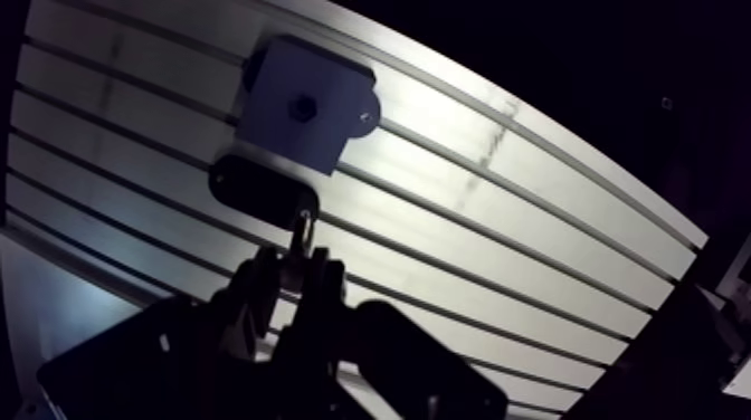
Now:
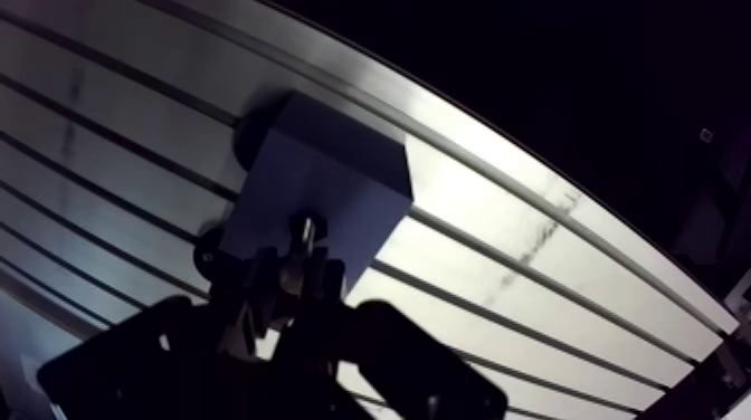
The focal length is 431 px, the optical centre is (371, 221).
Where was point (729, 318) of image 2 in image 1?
[695, 230]
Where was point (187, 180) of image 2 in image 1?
[204, 115]
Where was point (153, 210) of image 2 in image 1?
[175, 145]
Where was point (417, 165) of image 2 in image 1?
[384, 85]
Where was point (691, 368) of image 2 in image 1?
[671, 287]
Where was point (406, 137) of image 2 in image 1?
[374, 64]
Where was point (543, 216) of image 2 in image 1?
[492, 122]
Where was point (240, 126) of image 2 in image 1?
[246, 66]
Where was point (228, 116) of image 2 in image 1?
[239, 59]
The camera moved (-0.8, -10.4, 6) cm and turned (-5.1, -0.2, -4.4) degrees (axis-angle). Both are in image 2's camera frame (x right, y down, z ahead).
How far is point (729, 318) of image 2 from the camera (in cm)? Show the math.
Same point in image 1: (695, 230)
Lens distortion: too large to triangulate
Estimated depth ≈ 34.7 cm
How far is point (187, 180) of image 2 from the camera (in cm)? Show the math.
Same point in image 1: (204, 115)
Lens distortion: too large to triangulate
Estimated depth ≈ 27.3 cm
